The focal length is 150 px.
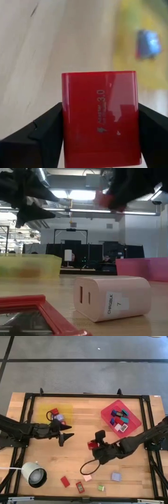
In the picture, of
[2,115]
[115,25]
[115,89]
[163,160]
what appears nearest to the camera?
[163,160]

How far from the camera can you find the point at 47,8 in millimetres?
276

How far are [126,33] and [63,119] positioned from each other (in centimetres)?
31.3

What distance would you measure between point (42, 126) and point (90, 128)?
0.029 meters

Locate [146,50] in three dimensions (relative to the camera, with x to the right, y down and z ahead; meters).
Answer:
(0.152, -0.081, 0.365)

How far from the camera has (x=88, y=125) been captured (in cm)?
8.7

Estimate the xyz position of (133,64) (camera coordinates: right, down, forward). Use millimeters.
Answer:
(103, -40, 313)

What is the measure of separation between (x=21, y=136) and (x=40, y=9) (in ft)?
0.862

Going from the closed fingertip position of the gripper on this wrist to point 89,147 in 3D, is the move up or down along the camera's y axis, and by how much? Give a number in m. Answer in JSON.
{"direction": "down", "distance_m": 0.018}

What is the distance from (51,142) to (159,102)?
43.8 cm

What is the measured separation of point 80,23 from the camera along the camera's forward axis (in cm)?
31.7

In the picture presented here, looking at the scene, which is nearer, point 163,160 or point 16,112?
point 163,160

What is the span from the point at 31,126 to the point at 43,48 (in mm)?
209

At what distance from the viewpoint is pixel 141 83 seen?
1.319 ft

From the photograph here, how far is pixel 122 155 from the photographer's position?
87 mm

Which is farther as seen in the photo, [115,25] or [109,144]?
[115,25]

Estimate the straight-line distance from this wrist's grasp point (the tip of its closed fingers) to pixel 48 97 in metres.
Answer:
0.155

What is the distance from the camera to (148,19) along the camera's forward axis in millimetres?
486

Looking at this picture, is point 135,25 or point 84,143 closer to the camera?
point 84,143

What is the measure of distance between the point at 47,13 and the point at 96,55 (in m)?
0.127

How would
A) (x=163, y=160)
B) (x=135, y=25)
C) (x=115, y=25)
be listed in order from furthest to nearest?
(x=115, y=25) → (x=135, y=25) → (x=163, y=160)

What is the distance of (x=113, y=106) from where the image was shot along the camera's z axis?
8.9 centimetres

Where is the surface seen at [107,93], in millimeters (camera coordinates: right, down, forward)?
(14, 6, 89)

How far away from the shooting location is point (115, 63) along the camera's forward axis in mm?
350

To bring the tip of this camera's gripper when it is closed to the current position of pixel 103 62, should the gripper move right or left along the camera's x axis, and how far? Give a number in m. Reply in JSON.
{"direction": "right", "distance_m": 0.032}

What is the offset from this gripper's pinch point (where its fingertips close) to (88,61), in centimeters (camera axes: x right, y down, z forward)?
(-0.2, -6.3, 20.2)

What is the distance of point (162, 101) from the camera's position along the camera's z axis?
45.1cm
